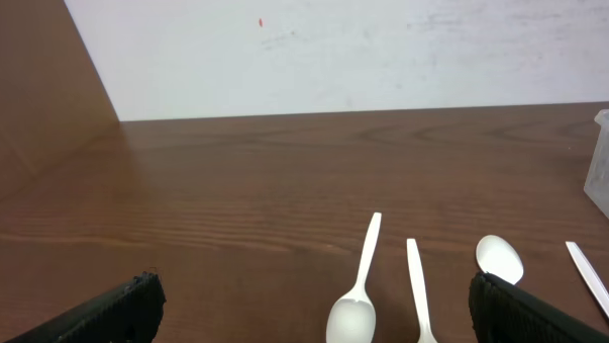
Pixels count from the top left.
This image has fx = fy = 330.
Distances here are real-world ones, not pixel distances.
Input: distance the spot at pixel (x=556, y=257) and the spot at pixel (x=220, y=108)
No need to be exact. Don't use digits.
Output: fifty-eight centimetres
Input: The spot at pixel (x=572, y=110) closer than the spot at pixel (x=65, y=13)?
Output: yes
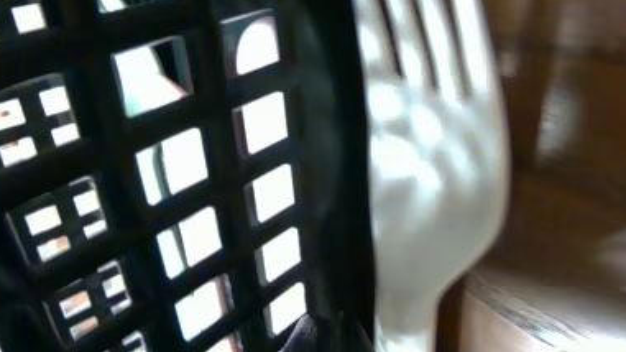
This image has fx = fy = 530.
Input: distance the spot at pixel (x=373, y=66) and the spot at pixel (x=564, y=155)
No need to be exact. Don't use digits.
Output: three centimetres
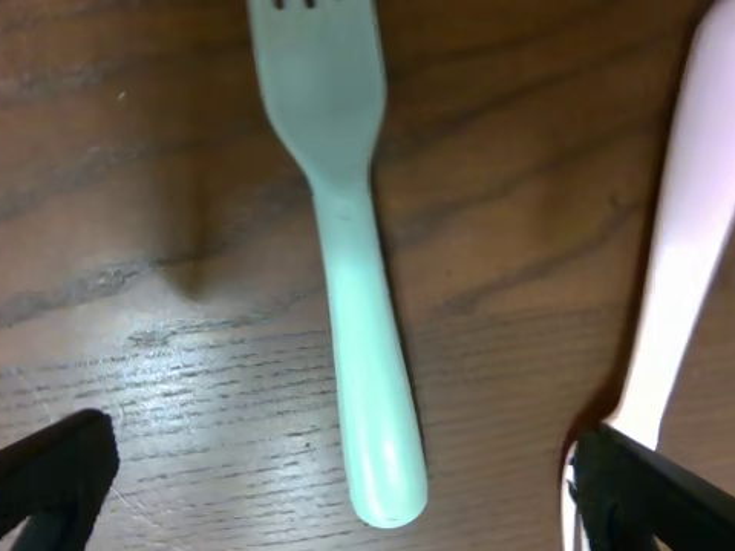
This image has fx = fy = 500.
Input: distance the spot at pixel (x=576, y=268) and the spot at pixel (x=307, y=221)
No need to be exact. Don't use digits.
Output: seven centimetres
